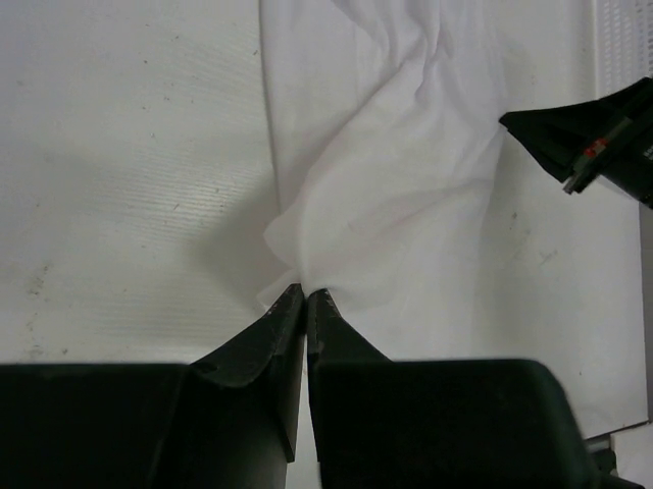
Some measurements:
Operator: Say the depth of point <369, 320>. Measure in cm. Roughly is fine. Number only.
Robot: 32
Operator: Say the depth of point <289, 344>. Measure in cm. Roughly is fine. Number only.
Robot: 9
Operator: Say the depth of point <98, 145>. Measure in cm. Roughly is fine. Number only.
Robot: 23
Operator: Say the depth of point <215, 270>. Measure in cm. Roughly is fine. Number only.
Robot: 26
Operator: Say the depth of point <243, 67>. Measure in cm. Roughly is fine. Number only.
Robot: 28
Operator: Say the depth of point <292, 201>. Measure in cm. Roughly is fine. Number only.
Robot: 29
